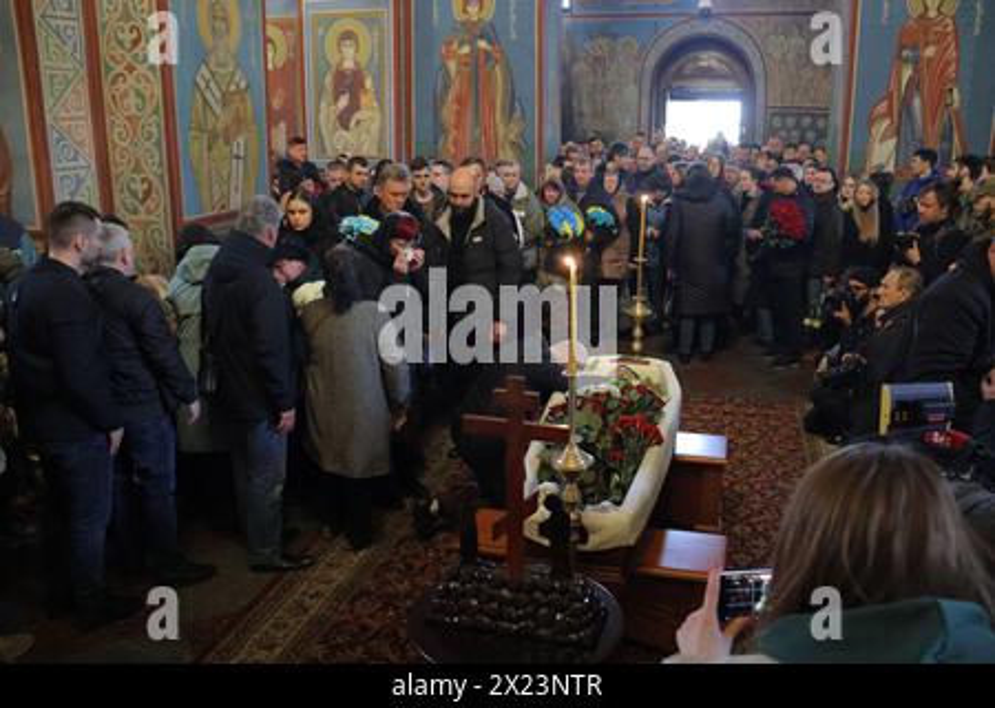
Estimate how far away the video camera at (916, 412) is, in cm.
302.5
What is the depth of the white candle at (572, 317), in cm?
303.0
